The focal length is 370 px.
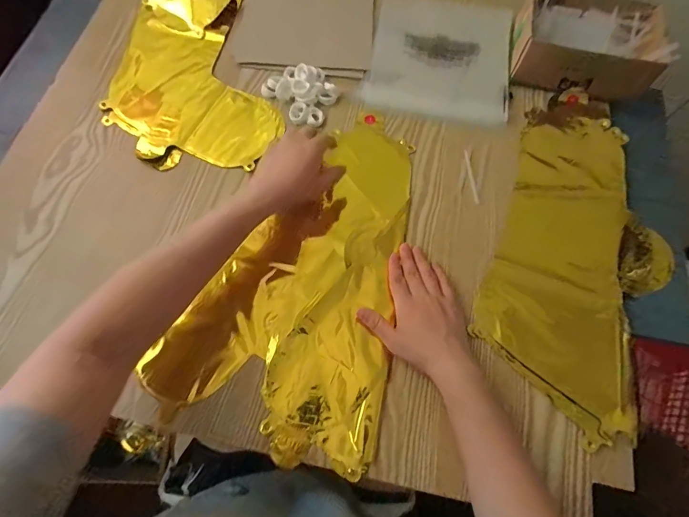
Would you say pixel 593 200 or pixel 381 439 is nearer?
pixel 381 439

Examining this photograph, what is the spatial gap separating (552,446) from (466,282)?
0.618 ft

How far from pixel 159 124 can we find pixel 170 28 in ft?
0.633

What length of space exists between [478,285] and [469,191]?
129mm

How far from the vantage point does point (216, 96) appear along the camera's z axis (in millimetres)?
532

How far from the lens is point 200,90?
53.4 centimetres

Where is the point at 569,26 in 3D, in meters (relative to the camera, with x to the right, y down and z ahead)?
(0.349, -0.360, 0.569)

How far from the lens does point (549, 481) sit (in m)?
0.365

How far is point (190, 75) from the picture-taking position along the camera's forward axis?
54.4cm

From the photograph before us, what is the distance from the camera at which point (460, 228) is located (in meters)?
0.461

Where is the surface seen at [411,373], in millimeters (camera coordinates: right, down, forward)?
(73, 125, 401)

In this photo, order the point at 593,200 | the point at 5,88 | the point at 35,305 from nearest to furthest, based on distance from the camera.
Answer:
the point at 35,305
the point at 593,200
the point at 5,88

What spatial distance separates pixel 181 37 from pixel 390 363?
0.577m

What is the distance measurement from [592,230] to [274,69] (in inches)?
19.89

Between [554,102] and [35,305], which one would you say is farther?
[554,102]

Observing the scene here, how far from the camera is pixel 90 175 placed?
48.4 cm

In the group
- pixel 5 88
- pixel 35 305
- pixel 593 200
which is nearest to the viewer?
pixel 35 305

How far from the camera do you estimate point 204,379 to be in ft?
1.289

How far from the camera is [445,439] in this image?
0.375 m

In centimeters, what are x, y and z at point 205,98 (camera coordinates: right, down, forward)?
(-20.1, -23.1, 53.0)

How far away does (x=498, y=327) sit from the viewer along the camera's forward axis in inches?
16.44

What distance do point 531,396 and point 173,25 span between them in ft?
2.385

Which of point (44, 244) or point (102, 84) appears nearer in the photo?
point (44, 244)
